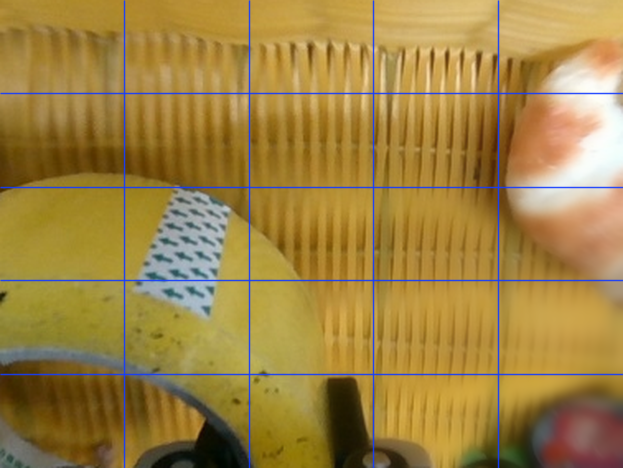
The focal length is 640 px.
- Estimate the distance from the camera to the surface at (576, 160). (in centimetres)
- Approximately 17.2 centimeters.
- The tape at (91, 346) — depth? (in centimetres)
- Approximately 11.4 centimeters.
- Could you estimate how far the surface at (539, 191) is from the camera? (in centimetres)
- Approximately 18.0 centimeters.
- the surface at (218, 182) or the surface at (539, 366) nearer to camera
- The surface at (218, 182).
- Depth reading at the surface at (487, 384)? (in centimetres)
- Approximately 25.2 centimeters.
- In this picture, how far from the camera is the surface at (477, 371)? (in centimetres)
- Approximately 24.8 centimeters.
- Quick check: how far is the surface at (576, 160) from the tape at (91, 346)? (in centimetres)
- Approximately 13.2 centimeters.
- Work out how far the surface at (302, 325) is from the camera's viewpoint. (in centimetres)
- Approximately 14.8 centimeters.
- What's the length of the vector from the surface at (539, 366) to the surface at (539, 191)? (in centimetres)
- Approximately 9.6 centimeters.
